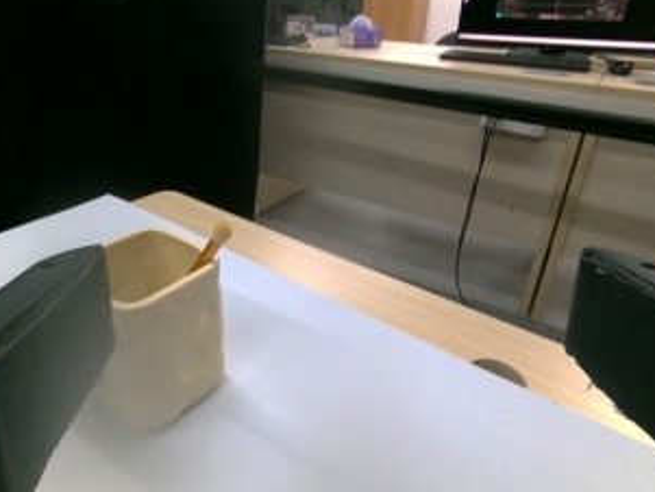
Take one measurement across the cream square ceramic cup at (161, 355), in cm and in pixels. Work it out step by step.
Real span ≈ 13.2 cm
Edge pixels: (157, 425), (168, 234)
Span in the image = √((168 − 157)² + (425 − 234)²) = 191 px
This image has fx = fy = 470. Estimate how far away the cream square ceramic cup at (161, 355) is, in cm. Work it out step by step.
Distance from the camera = focal length × real span ÷ span in the image = 470 × 13.2 ÷ 191 = 32.5 cm
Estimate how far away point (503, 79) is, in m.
1.227
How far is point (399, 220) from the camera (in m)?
1.916
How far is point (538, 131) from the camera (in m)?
1.250
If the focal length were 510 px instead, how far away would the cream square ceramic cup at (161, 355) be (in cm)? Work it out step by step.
Distance from the camera = focal length × real span ÷ span in the image = 510 × 13.2 ÷ 191 = 35.2 cm
